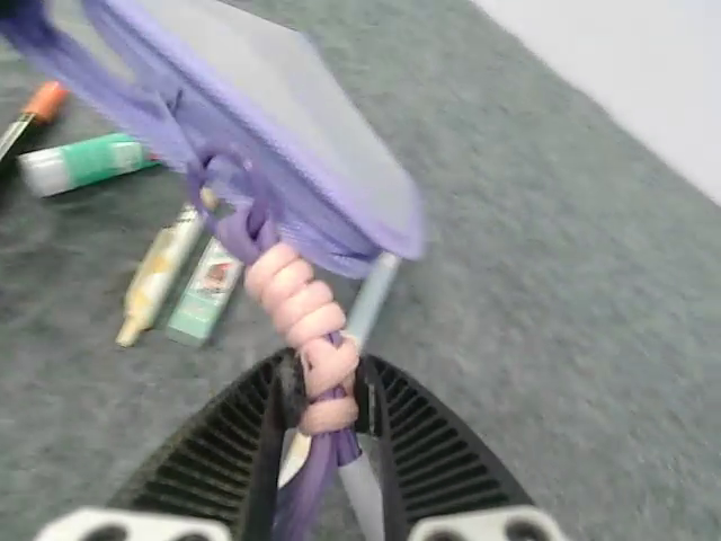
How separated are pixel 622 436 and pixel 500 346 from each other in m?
0.102

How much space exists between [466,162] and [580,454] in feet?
0.686

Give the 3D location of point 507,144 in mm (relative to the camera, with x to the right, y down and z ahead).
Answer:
(107, -99, 401)

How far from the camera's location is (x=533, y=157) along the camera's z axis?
16.09 inches

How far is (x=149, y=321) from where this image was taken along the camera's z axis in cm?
23.3

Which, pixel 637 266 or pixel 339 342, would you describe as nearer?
pixel 339 342

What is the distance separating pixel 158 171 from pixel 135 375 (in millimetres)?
107

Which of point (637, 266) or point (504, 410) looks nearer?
point (504, 410)

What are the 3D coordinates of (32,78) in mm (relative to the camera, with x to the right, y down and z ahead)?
(-174, -99, 259)

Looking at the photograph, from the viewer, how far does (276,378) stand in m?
0.109

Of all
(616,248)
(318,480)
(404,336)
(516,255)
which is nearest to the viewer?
(318,480)

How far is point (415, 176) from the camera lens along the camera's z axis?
34.5cm

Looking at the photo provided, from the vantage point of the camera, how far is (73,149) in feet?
0.774

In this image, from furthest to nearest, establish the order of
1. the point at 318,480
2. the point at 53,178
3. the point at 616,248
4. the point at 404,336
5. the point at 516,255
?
the point at 616,248 → the point at 516,255 → the point at 404,336 → the point at 53,178 → the point at 318,480

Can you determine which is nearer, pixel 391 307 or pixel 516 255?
pixel 391 307

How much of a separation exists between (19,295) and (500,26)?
43.5 centimetres

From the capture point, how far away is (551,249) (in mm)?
374

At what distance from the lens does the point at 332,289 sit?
0.282 metres

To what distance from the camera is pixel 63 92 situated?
10.16 inches

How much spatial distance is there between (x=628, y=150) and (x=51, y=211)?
46.0cm

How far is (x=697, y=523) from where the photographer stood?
0.328m

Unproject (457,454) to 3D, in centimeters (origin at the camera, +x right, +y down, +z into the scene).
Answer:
(1.5, 3.2, 9.0)

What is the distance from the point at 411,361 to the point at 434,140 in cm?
16.9
